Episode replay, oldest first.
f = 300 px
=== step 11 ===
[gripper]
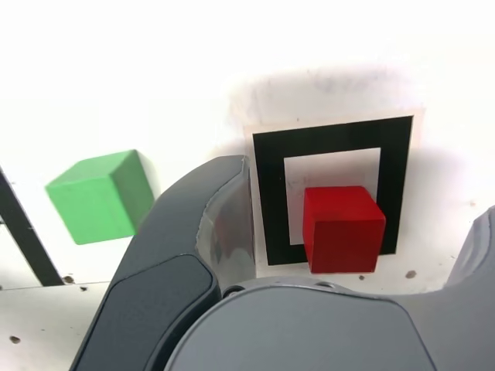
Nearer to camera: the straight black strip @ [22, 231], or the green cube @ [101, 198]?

the green cube

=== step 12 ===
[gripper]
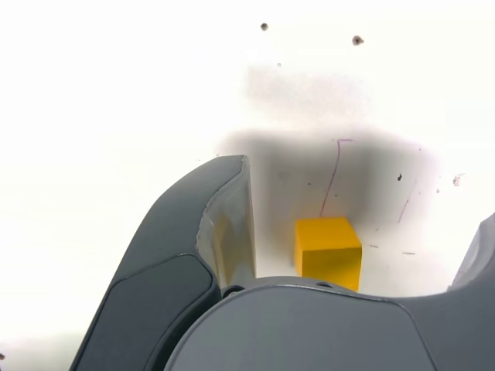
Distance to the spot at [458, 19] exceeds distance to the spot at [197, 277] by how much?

11.2 cm

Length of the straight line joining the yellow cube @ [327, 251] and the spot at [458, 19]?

16.4 cm

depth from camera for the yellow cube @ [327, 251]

20.1 cm

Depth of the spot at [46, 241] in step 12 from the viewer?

24.4 cm

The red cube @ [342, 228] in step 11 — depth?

16.7 cm

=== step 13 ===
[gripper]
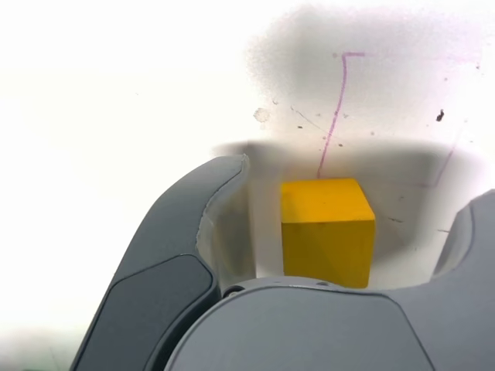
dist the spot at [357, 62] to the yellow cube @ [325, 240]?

8.1 cm

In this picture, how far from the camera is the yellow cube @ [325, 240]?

13.0 cm

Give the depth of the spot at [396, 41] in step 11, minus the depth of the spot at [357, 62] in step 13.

2.7 cm

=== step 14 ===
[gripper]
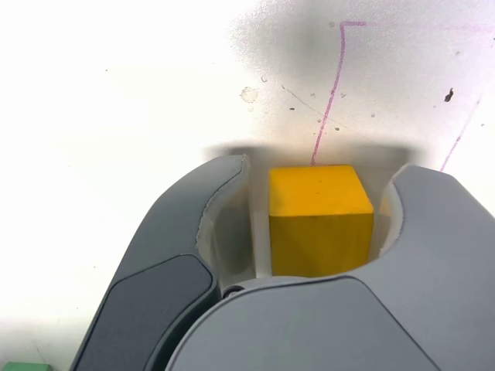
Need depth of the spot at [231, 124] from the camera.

14.1 cm

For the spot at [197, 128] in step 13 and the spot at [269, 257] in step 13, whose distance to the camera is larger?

the spot at [269, 257] in step 13

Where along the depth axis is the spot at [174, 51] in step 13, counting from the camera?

13.9 cm

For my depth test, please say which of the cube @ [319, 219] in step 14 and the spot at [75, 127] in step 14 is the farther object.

the spot at [75, 127] in step 14

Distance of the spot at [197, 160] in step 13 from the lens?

16.4 cm

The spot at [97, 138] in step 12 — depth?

21.0 cm

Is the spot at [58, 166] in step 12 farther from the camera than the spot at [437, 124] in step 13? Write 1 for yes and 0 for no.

1

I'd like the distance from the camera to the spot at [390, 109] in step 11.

17.9 cm

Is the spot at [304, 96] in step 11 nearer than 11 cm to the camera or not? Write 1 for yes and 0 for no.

0

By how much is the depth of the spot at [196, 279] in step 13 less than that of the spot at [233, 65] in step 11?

10.1 cm

